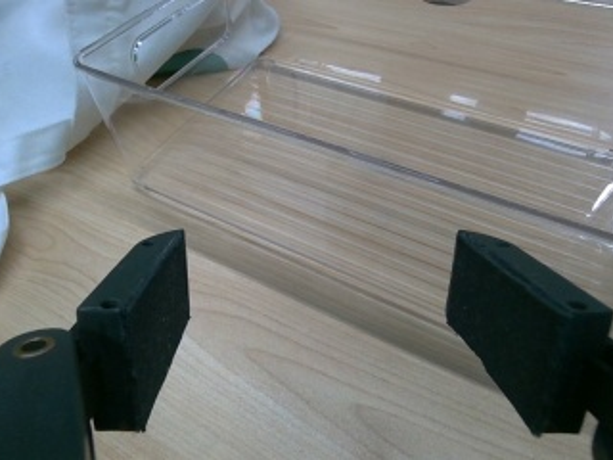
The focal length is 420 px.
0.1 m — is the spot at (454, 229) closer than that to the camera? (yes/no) No.
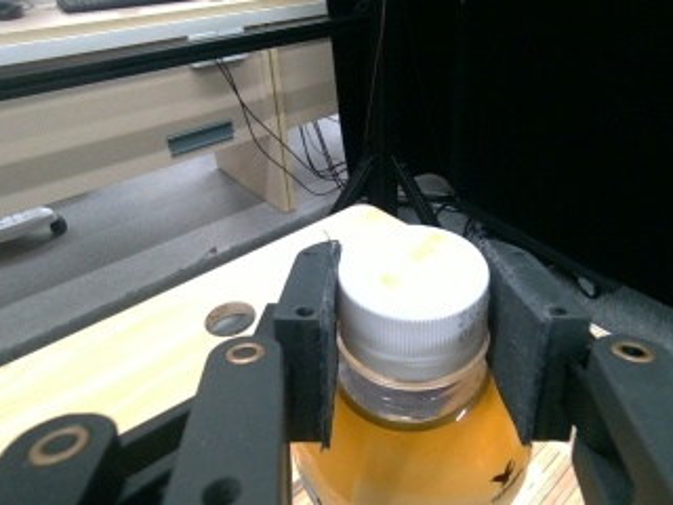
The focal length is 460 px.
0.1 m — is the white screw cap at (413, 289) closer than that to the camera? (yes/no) Yes.
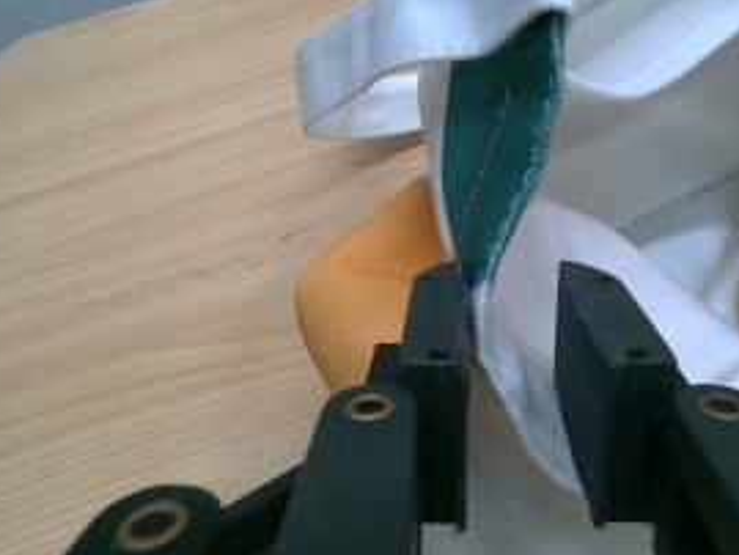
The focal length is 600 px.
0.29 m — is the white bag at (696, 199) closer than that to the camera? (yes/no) Yes.
